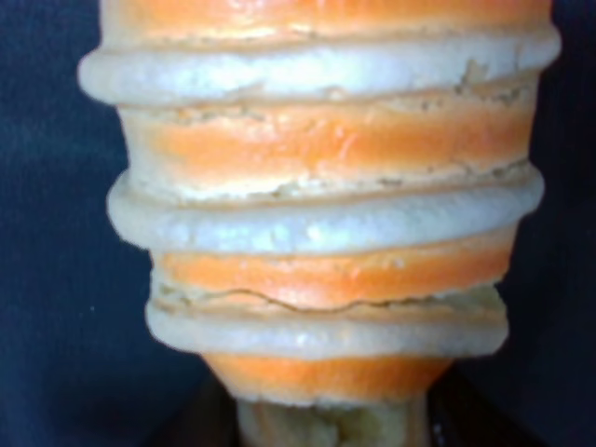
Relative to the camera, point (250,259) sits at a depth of 69 millimetres.
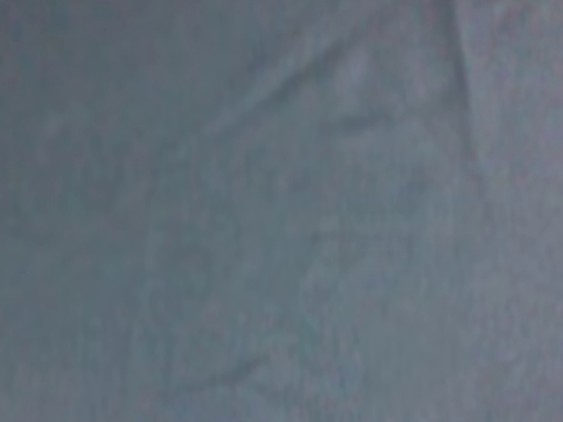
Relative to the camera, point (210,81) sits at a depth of 449 millimetres.
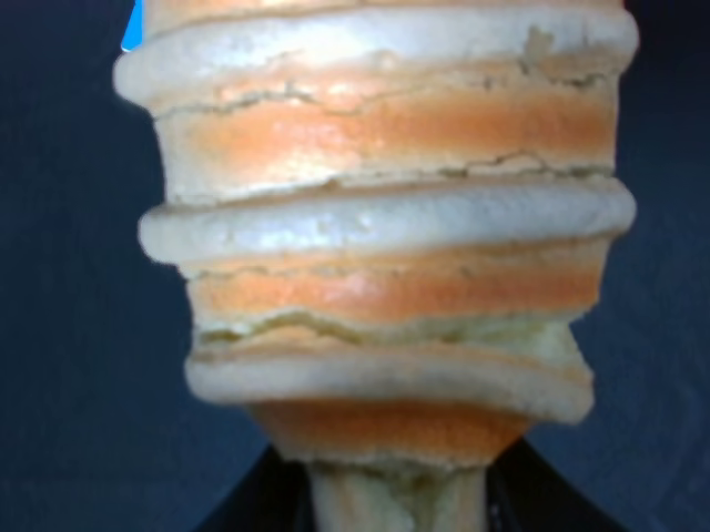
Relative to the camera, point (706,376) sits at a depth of 247 millimetres.
